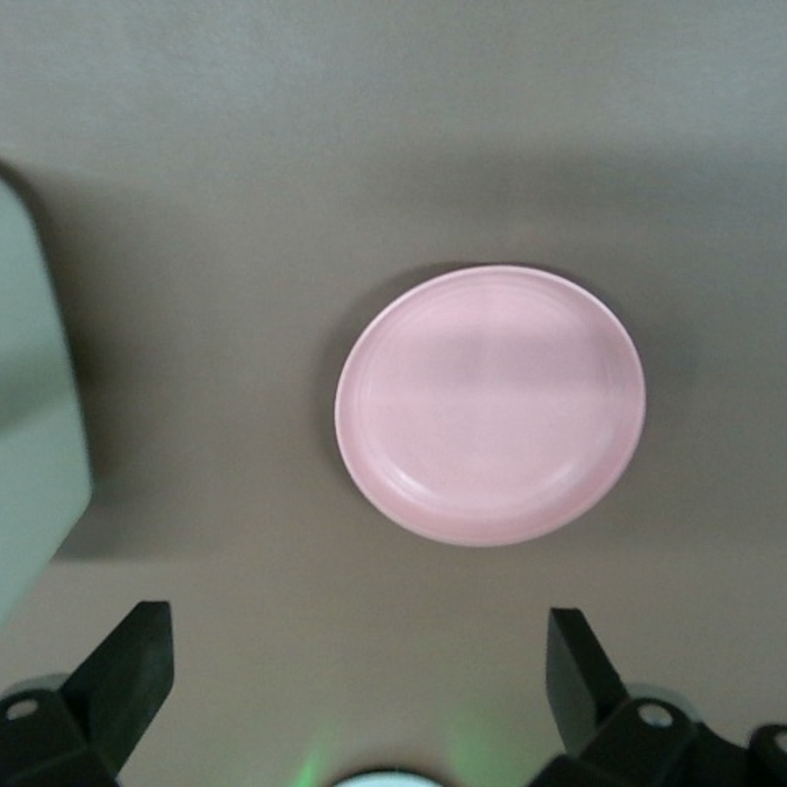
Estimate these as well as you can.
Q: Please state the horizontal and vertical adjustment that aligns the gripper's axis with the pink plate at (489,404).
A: 2.7 in to the right, 1.4 in up.
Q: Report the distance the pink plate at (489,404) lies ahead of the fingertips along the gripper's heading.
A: About 10.6 in.
